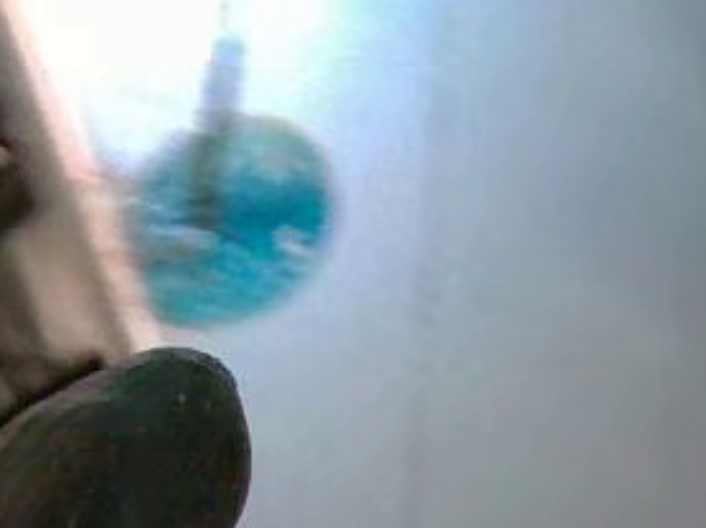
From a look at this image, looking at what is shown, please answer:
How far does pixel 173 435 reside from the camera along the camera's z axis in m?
0.087

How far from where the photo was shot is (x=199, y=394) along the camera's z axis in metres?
0.097

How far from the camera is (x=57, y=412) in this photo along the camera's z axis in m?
0.083

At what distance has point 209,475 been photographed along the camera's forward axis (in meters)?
0.096
